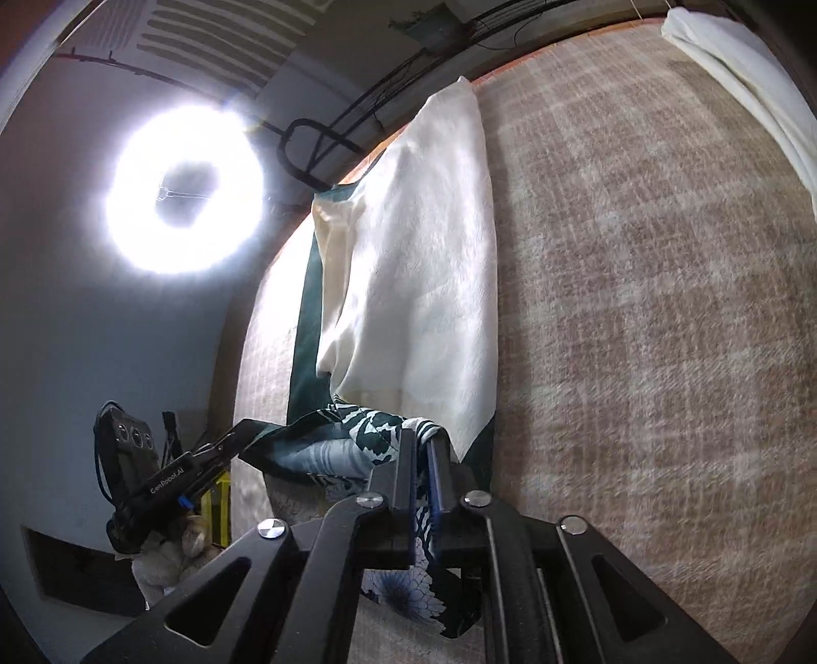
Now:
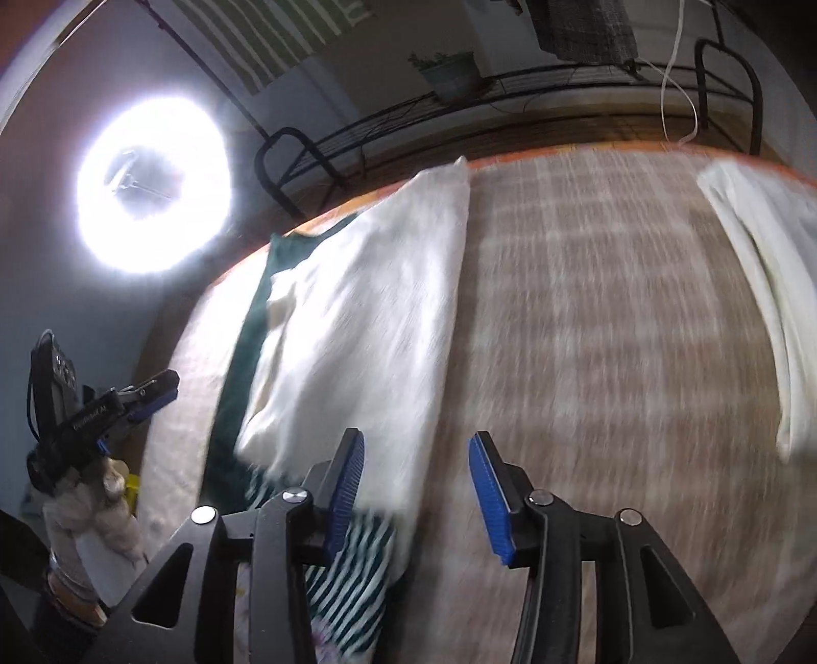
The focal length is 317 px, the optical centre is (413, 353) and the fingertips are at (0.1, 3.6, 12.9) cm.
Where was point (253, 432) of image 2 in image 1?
[330, 344]
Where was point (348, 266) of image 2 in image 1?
[390, 185]
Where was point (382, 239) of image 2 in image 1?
[413, 154]
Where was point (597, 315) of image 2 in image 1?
[609, 146]
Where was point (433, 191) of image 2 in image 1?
[445, 106]
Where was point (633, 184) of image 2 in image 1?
[613, 55]
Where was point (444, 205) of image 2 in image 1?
[457, 113]
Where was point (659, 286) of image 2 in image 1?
[656, 114]
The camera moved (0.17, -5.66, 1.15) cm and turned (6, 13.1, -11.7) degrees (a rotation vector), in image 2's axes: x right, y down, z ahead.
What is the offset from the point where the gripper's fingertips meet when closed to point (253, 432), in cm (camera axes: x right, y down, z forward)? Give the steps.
In image 1: (330, 344)
Lens distortion: too large to triangulate
Depth by eye ≈ 20.7 cm
Right of the camera ≈ -11.8 cm
Down from the camera ≈ 5.9 cm
Offset = (right, down, depth) − fingertips = (-11.8, 5.9, 20.7) − (0.1, 3.6, 12.9) = (-11.9, 2.3, 7.8) cm
If I closed now, would that point be between the fingertips? no
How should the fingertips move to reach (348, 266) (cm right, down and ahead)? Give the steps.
In image 1: (390, 185)
Lens distortion: too large to triangulate
Depth by eye ≈ 24.5 cm
Right of the camera ≈ -5.3 cm
Down from the camera ≈ -7.0 cm
Offset = (right, down, depth) − fingertips = (-5.3, -7.0, 24.5) − (0.1, 3.6, 12.9) = (-5.4, -10.6, 11.6) cm
If I closed now, would that point be between the fingertips? no
